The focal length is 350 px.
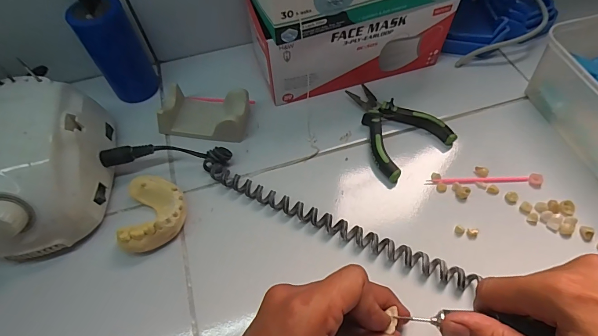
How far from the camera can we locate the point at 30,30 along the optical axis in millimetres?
430

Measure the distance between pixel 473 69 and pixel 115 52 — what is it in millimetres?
395

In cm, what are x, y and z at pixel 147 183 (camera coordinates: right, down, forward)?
(-13.6, 1.4, 31.3)

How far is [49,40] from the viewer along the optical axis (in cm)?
44.9

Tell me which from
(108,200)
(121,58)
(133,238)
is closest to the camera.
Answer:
(133,238)

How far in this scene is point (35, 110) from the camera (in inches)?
11.01

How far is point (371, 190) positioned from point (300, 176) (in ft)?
0.224

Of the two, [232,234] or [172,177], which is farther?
[172,177]

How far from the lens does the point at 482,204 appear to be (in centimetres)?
31.4

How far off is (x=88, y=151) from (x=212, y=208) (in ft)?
0.377

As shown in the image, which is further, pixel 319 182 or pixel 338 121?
pixel 338 121

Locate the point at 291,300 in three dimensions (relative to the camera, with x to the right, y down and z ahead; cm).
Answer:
(-0.4, 7.9, 20.5)

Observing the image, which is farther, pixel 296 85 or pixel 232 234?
pixel 296 85

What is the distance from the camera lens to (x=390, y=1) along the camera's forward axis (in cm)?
31.4

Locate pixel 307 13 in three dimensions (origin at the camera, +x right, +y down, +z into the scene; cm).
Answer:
(0.7, -12.9, 28.8)

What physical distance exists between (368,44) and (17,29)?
0.411 m

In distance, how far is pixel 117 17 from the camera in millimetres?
336

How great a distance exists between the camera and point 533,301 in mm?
202

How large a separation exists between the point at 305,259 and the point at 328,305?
0.307 ft

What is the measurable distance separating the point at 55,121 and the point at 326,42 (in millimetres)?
243

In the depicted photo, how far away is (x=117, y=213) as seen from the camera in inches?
12.62

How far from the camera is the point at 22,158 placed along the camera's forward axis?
0.268 m

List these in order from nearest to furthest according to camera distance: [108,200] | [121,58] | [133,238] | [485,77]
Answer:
[133,238], [108,200], [121,58], [485,77]
